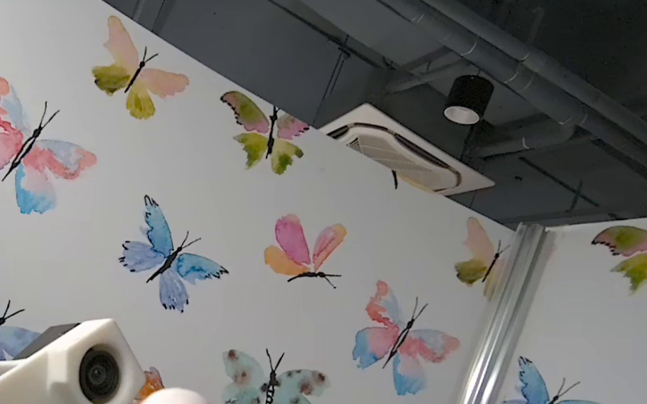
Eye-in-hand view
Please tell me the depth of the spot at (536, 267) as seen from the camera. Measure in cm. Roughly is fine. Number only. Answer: 87
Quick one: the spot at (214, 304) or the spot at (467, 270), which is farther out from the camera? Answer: spot at (467, 270)
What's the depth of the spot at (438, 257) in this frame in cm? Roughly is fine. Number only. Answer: 84
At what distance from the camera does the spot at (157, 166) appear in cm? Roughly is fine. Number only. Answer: 67
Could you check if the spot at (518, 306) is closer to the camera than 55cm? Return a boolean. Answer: false
